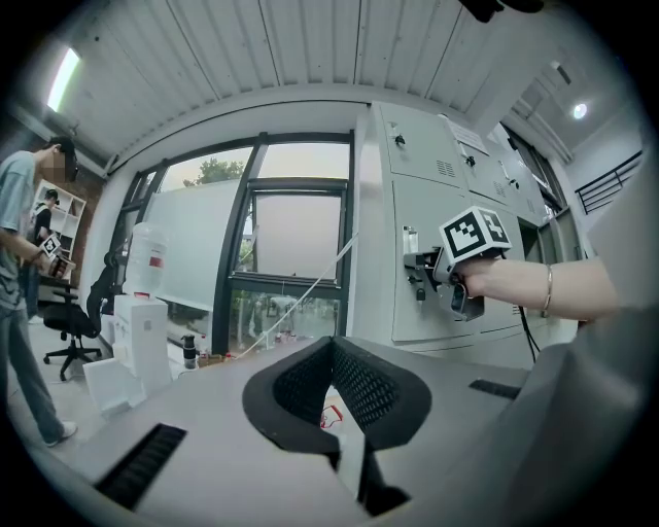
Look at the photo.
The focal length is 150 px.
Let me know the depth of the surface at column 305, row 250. The surface at column 305, row 250 sits about 1261 mm away.
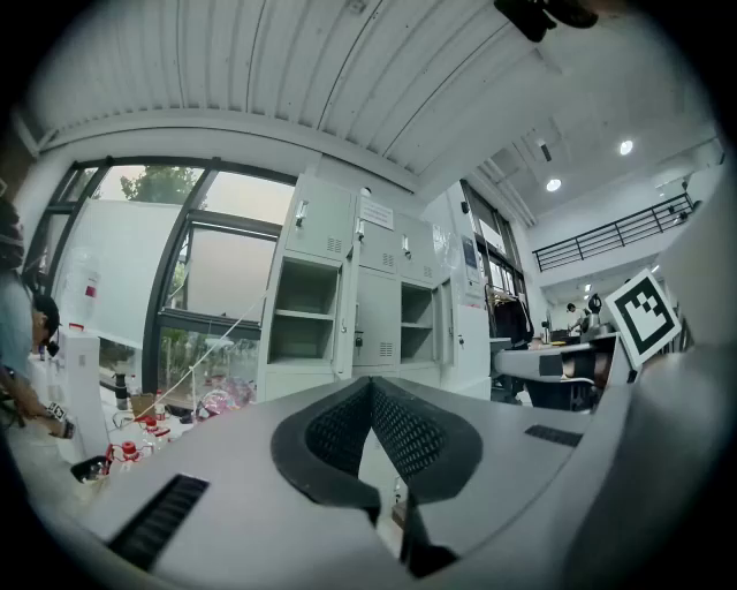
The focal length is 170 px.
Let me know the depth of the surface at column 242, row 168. The surface at column 242, row 168 sits about 1356 mm away.
